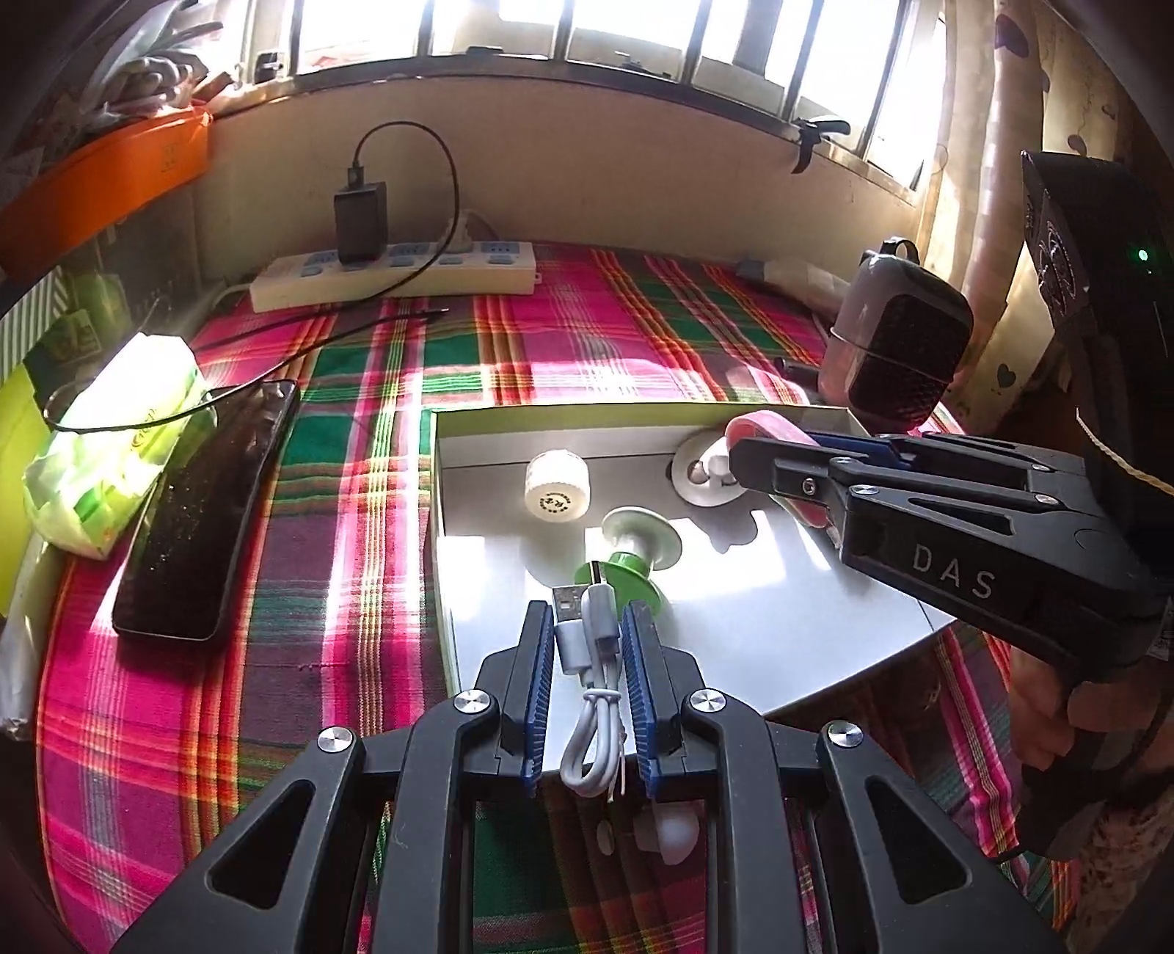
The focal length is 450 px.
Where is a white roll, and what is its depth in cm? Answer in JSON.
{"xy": [556, 475], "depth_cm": 18.2}
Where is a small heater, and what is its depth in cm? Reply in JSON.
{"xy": [899, 343], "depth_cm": 25.0}
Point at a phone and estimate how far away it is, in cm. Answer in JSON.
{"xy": [210, 528], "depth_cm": 15.2}
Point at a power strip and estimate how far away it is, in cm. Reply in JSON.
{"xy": [495, 266], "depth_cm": 32.7}
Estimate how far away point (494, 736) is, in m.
0.075
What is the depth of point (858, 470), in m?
0.102
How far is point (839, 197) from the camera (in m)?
0.439
